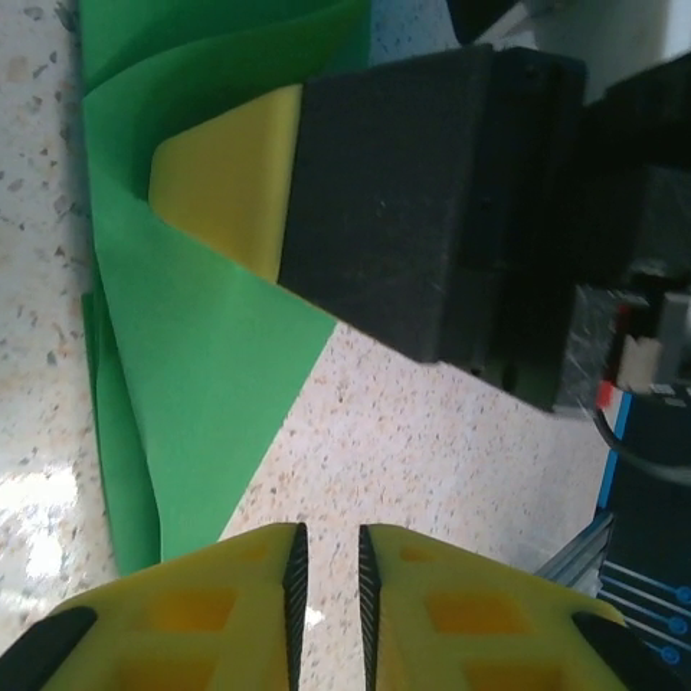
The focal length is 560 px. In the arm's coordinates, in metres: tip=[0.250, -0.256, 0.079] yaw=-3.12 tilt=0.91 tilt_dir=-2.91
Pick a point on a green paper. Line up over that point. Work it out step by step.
Green paper: pixel (196, 375)
Spot straight below the gripper: (114, 434)
Offset right in the picture: about 0.025 m
Offset up in the picture: about 0.007 m
Picture right, in the arm's axes = (cos(yaw), sin(yaw)) = (cos(-3.12), sin(-3.12)) = (-1.000, -0.022)
Picture up, in the arm's axes = (-sin(yaw), cos(yaw)) = (0.022, -1.000)
Move = offset right * picture right + offset up * picture up = 0.025 * (-1.000, -0.022) + 0.007 * (0.022, -1.000) = (-0.025, -0.008) m
New position = tip + move = (0.250, -0.256) + (-0.025, -0.008) = (0.225, -0.264) m
Distance to move = sqrt((-0.025)^2 + (-0.008)^2) = 0.026 m
Lined up already (within 0.02 m)? 0.026 >= 0.02, so no
